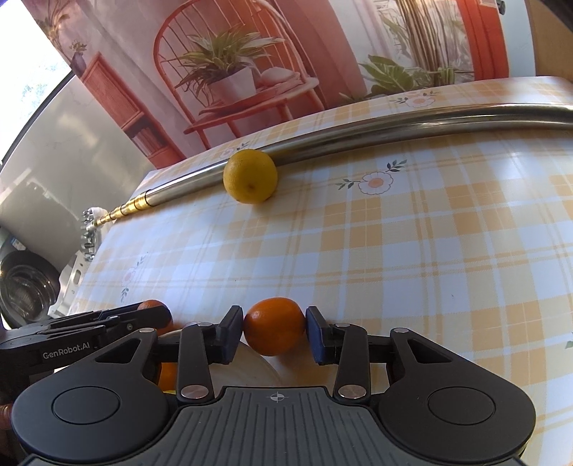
Prompt: Tell me the width of the larger orange located at [273, 326] in the real world.
Response: That'd be about 3.2 cm.

Prompt: Which is farther away in this picture, the larger orange located at [273, 326] or the lemon?
Response: It's the lemon.

Prompt: I'm about to grab the lemon. How wide is it?
Response: Around 5.4 cm across.

